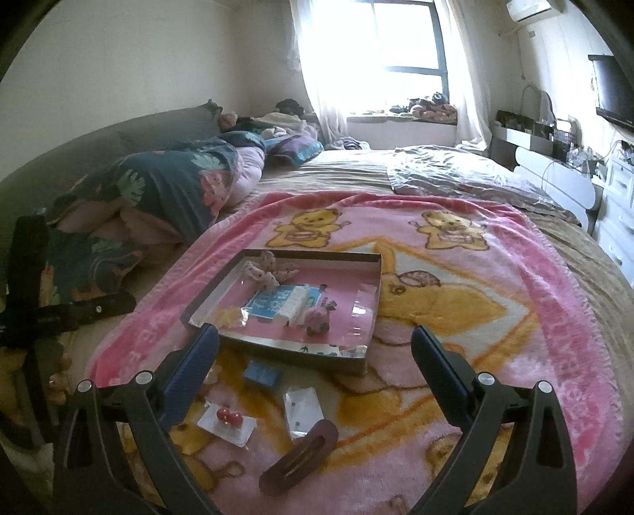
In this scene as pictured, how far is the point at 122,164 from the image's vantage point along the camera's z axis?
1.480 feet

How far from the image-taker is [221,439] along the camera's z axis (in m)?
0.21

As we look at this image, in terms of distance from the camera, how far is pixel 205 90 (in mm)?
1783

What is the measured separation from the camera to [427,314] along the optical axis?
1.124 feet

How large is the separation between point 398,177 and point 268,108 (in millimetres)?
2309

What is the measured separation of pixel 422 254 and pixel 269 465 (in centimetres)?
45.8

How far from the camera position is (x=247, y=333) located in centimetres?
36.0

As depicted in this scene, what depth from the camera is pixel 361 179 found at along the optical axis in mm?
975

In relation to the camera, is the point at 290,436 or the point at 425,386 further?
the point at 425,386

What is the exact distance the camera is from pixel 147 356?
0.32 meters

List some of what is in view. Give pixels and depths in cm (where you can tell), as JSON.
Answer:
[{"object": "shallow cardboard tray", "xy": [375, 300]}, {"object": "blue box", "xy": [261, 372], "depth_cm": 27.1}, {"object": "window", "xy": [396, 47]}, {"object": "brown hair clip", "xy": [299, 457], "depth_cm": 17.8}, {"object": "white earring card", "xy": [302, 406], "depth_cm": 24.1}]

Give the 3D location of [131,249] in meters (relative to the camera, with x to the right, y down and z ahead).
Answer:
(-0.486, -0.030, 0.515)

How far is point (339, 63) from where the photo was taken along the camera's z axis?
7.165 feet

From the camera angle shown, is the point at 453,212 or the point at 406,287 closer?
the point at 406,287

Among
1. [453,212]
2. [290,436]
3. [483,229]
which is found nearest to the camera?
[290,436]

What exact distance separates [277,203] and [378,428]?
673 millimetres

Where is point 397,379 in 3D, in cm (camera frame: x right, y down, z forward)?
(10.3, 14.7, 26.3)

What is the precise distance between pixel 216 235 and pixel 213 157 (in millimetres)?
270
